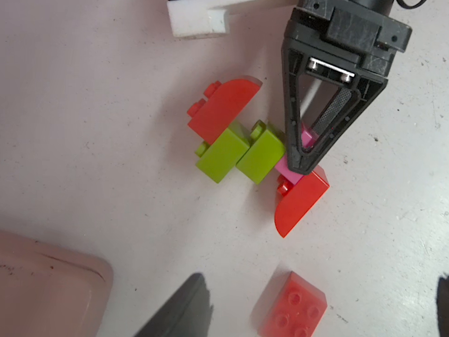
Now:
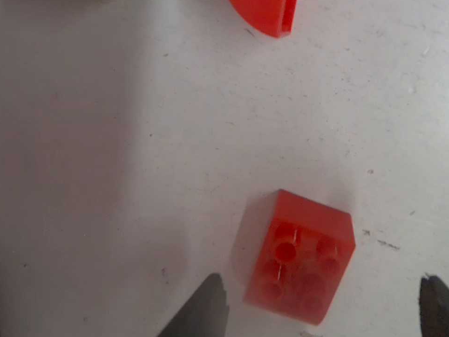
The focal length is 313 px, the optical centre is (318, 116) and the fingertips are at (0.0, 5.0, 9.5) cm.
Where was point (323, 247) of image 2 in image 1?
[310, 303]
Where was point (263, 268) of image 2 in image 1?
[273, 315]
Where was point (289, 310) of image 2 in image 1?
out of view
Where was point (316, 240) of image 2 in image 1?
[307, 299]
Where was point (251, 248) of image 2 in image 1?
[265, 306]
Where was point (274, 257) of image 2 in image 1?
[282, 306]
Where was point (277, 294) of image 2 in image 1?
[278, 333]
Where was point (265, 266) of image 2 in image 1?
[275, 313]
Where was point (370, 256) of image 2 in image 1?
[331, 323]
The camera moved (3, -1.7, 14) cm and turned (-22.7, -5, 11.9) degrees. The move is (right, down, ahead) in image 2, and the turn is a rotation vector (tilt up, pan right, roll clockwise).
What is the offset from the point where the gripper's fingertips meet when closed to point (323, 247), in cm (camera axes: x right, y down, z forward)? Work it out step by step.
Same point in image 1: (310, 303)
Lens distortion: small, but non-square pixels can throw off triangulation
Estimated depth ~ 11.1 cm
Right of the camera ~ 0.2 cm
Down from the camera ~ 4.3 cm
Offset = (right, down, depth) - fingertips = (0.2, 4.3, 11.1) - (0.0, 5.0, 9.5) = (0.2, -0.7, 1.6) cm
Between the fingers? no
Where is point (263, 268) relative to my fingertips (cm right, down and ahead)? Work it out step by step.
Same point in image 1: (273, 315)
Lens distortion: small, but non-square pixels can throw off triangulation
Estimated depth ~ 11.4 cm
Right of the camera ~ -2.0 cm
Down from the camera ~ 5.2 cm
Offset = (right, down, depth) - fingertips = (-2.0, 5.2, 11.4) - (0.0, 5.0, 9.5) = (-2.0, 0.2, 1.9) cm
Between the fingers? no
